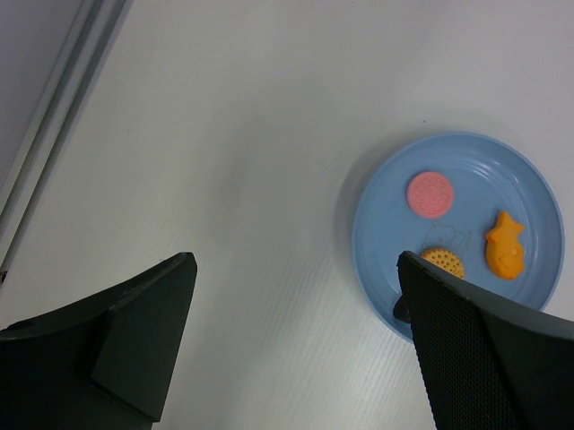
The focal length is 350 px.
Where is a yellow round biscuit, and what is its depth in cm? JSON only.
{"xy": [441, 257], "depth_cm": 32.5}
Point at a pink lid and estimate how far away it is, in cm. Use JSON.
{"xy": [429, 192], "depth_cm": 33.0}
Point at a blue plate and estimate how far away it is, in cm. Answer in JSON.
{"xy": [493, 179], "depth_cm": 33.5}
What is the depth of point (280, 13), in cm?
33.4
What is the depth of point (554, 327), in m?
0.069
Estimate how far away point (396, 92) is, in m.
0.338
